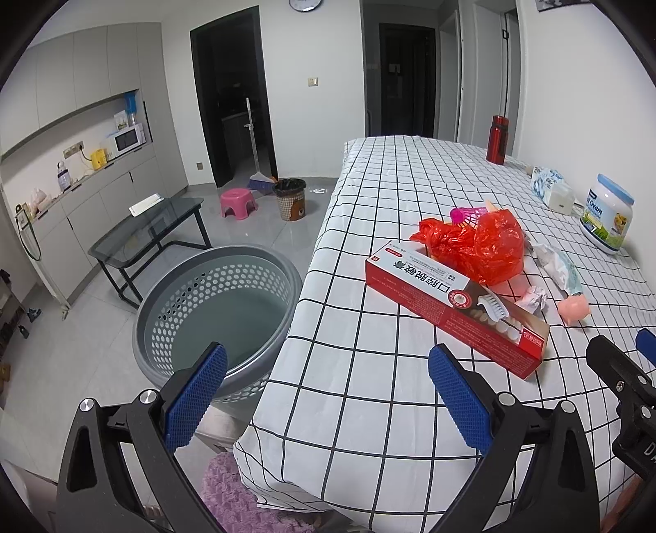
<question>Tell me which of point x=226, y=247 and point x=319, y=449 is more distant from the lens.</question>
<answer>point x=226, y=247</answer>
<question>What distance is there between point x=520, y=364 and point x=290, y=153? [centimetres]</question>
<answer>around 256.1 centimetres</answer>
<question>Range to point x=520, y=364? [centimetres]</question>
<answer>around 17.2 centimetres</answer>
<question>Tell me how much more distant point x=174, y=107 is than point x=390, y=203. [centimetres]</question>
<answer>around 157.4 centimetres</answer>
